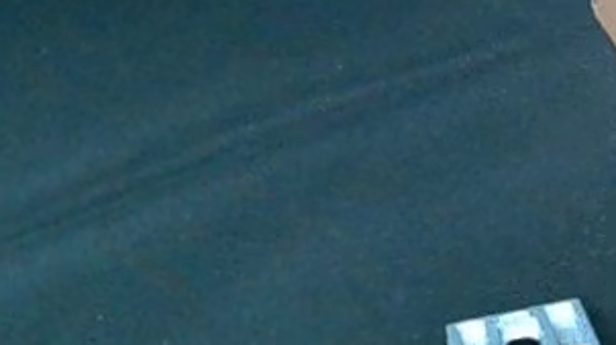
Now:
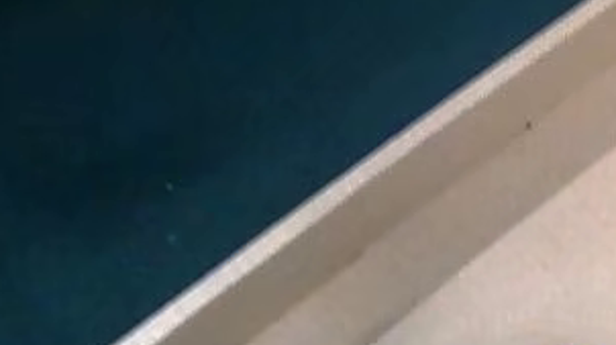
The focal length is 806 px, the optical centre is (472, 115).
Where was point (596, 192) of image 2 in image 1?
out of view
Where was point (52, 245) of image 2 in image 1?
out of view
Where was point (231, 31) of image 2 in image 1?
out of view
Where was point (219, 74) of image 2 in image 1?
out of view
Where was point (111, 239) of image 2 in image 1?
out of view
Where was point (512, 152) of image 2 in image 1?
out of view
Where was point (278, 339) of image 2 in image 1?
out of view
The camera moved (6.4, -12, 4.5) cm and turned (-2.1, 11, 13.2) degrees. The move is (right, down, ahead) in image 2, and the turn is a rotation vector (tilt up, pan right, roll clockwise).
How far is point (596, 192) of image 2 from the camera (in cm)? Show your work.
Match in image 1: out of view, so can't triangulate
Estimated depth ≈ 23.8 cm
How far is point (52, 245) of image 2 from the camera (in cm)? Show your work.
Match in image 1: out of view, so can't triangulate
Estimated depth ≈ 22.7 cm
